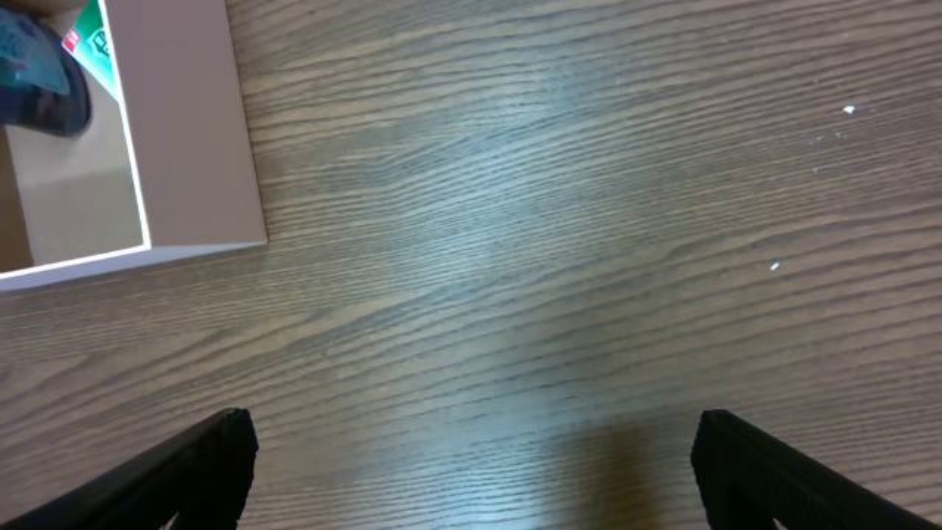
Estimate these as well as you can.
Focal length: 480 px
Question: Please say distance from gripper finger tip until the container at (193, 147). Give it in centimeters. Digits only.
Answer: 24.0

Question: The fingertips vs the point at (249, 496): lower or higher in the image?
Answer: higher

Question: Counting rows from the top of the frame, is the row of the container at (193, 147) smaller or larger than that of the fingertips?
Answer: smaller

